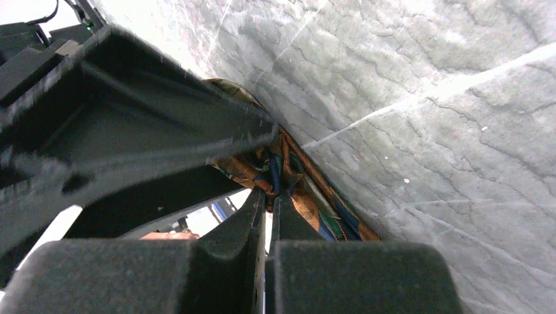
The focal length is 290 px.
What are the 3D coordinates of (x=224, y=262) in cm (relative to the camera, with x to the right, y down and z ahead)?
(-0.9, 1.6, 4.2)

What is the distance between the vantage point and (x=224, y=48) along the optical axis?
0.156 meters

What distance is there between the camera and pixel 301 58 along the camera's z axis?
11.0 centimetres

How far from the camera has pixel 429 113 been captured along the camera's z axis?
0.259 ft

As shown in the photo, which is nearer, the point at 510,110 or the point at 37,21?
the point at 510,110

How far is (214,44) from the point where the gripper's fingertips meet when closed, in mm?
91

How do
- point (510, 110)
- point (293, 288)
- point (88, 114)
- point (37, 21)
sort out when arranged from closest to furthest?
point (293, 288) → point (510, 110) → point (88, 114) → point (37, 21)

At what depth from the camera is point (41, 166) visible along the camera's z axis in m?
0.083

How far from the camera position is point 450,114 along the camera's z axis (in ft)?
0.244

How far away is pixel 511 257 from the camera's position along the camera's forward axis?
8.0 centimetres

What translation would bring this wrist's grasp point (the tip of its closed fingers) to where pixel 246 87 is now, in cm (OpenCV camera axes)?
(-1.5, -5.6, 1.0)

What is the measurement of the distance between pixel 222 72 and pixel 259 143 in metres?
0.072

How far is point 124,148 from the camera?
104 mm

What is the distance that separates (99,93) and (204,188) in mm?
71

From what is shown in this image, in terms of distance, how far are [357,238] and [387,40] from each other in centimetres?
8.6

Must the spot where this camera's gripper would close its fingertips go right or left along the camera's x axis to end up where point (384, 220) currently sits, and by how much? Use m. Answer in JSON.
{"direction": "right", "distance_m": 0.048}

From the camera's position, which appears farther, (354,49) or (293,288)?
(354,49)

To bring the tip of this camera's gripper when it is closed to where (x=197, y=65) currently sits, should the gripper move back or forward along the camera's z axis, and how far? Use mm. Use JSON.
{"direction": "forward", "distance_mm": 51}

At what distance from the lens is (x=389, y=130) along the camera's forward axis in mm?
93

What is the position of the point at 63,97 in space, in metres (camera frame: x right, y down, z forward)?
(-0.077, -0.021, 0.099)

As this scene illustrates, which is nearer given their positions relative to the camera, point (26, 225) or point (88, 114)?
point (26, 225)

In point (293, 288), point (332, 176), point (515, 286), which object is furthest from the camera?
point (332, 176)

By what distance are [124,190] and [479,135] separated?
0.155 m

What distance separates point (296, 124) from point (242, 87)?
45 mm

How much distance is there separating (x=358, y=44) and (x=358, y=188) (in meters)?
0.060

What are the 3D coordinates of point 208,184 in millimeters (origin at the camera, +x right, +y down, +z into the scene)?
(-43, 17, 161)

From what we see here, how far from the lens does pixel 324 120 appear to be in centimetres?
11.7
